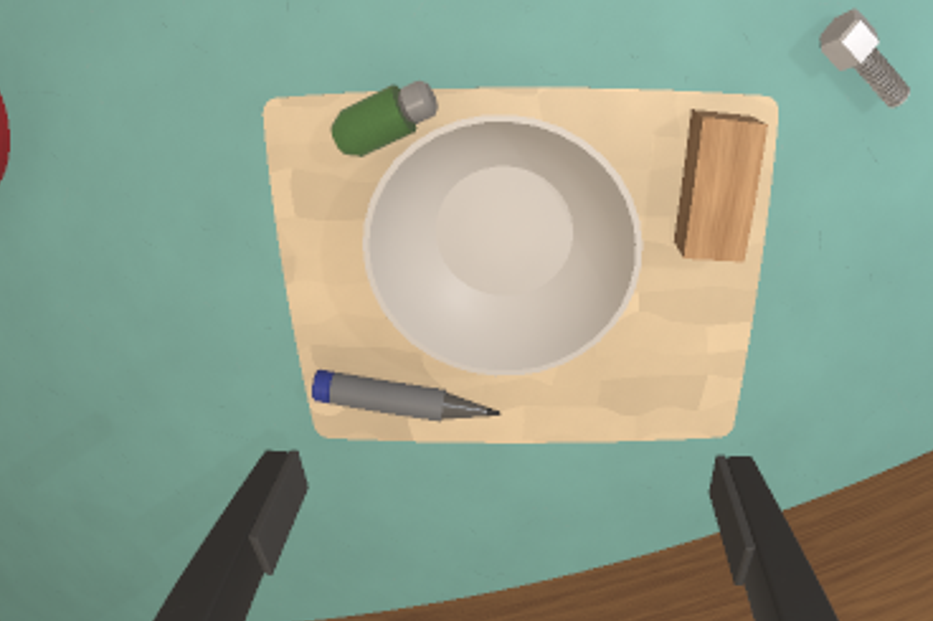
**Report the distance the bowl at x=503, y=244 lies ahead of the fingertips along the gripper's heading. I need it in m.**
around 0.182 meters

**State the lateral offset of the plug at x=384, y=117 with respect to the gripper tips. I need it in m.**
left 0.061 meters

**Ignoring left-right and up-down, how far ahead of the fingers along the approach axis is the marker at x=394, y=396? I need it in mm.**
around 167 millimeters

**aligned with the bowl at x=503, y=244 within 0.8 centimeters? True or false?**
false

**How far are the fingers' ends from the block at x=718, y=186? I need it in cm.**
around 18.8 centimeters

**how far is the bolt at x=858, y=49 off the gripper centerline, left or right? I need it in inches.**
right 5.9 inches

